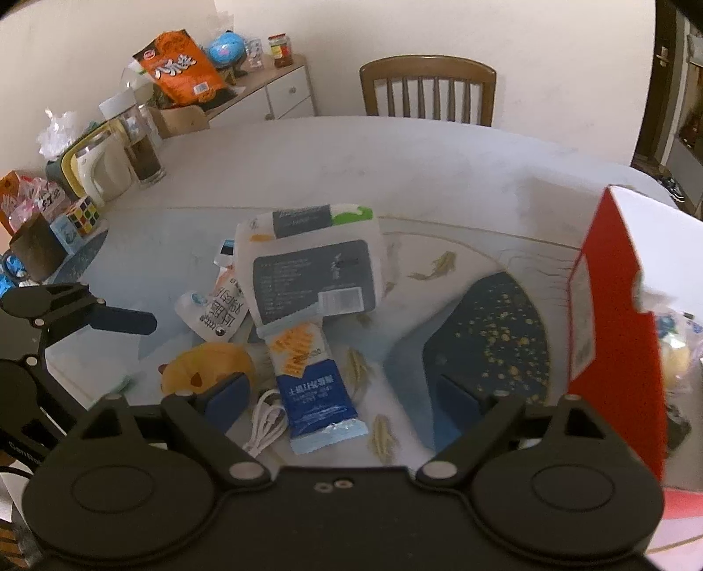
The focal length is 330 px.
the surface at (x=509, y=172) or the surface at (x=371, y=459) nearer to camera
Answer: the surface at (x=371, y=459)
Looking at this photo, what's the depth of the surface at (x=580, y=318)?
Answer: 204 mm
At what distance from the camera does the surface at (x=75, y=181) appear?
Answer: 467 mm
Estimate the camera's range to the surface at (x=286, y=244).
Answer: 245 mm
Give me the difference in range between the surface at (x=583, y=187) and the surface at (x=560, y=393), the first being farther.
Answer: 149 mm
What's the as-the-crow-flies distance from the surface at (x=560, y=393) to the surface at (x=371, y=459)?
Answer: 146 mm
